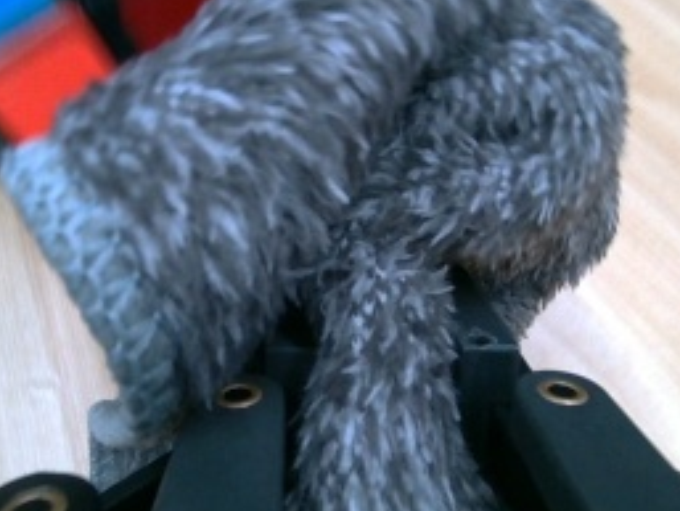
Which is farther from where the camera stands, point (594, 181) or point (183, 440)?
point (594, 181)

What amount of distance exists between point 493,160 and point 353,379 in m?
0.036

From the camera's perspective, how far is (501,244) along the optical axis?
8.4cm

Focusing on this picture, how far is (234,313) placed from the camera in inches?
2.76

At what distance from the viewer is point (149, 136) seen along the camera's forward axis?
0.068 m

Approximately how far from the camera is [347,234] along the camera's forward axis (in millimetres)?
79

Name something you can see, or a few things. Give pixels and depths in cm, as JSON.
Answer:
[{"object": "fuzzy grey cloth", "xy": [342, 207], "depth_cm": 7.6}]

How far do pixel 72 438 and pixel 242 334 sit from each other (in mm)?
121

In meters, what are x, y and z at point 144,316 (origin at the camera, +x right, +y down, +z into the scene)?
(-0.022, 0.007, 0.064)

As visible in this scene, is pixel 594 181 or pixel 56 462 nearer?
pixel 594 181

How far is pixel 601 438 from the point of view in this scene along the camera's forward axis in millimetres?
63

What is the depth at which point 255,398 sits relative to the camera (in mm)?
71

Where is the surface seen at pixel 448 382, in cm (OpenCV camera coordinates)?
(1.4, 1.6, 7.4)

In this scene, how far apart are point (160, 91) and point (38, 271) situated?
15.2 cm

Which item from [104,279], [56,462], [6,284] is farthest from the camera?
[6,284]

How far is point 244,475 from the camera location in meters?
0.058

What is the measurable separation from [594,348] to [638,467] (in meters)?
0.144

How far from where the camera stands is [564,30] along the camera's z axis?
8.5 cm
